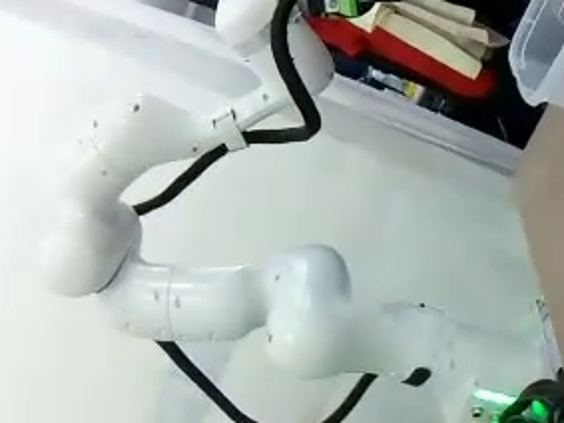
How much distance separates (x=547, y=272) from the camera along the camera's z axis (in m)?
0.76

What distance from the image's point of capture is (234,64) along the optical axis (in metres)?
2.16

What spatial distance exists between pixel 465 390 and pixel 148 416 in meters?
1.86

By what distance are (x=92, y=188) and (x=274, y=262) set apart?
0.893ft

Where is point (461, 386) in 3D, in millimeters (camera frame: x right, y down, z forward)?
(246, 242, 957)

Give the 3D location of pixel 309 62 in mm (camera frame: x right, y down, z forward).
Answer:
(32, -184, 879)

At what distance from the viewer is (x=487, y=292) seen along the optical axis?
208.8cm

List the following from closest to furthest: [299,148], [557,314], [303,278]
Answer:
1. [557,314]
2. [303,278]
3. [299,148]

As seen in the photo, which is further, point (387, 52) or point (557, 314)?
point (387, 52)

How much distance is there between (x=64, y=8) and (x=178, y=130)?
4.528ft

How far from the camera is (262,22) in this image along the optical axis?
2.741 ft

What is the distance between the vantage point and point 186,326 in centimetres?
97.3

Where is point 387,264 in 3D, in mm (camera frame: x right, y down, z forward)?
(309, 155, 2099)

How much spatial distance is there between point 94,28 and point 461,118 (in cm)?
127.0

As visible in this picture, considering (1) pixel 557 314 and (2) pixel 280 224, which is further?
(2) pixel 280 224

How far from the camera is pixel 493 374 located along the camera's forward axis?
3.120 ft

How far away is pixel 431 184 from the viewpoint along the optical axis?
6.517ft

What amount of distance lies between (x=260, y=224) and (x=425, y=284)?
0.52 metres

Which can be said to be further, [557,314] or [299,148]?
[299,148]

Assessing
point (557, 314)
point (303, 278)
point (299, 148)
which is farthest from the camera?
point (299, 148)

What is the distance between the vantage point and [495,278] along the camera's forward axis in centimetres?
206.8

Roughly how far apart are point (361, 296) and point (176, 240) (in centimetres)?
126.0

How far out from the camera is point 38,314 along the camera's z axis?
243.0 cm
